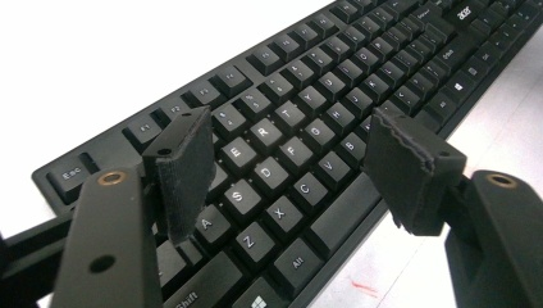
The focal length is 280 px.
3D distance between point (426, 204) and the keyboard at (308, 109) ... 10.0 cm
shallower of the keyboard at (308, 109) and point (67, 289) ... point (67, 289)
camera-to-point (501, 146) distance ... 19.4 cm
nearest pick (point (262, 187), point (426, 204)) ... point (426, 204)
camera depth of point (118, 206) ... 6.5 cm
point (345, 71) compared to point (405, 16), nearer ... point (345, 71)
